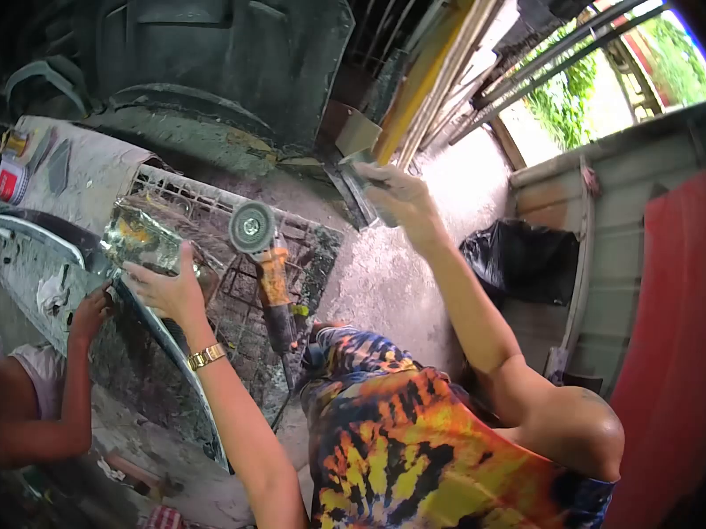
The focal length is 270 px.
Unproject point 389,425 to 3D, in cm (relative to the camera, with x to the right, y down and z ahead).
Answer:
(4.3, 18.5, 27.0)

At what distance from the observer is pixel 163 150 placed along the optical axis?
123.2 cm

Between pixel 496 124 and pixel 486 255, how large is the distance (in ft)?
3.704

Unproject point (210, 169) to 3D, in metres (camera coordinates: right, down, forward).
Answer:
(-0.795, -0.541, 1.301)

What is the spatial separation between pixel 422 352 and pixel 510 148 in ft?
5.414

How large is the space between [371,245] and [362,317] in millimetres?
400

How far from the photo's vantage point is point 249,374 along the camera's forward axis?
51.7cm

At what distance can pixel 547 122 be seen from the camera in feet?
6.039

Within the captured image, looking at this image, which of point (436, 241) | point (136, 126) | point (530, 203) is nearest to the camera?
point (436, 241)

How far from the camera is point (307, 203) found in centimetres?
144.8

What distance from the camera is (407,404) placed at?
0.919ft

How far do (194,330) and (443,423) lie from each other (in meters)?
0.324

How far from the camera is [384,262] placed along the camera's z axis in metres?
1.497

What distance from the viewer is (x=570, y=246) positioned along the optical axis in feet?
3.527

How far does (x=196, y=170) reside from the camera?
128.2 centimetres

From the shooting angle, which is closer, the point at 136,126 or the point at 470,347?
the point at 470,347

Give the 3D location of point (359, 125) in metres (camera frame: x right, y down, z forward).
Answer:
(0.034, -0.664, 1.175)

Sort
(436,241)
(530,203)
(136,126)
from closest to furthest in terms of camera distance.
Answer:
(436,241) < (136,126) < (530,203)

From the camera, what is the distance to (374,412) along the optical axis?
31.6 centimetres

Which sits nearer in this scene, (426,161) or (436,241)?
(436,241)

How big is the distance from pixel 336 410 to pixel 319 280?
260mm

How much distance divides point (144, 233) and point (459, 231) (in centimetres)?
167.9
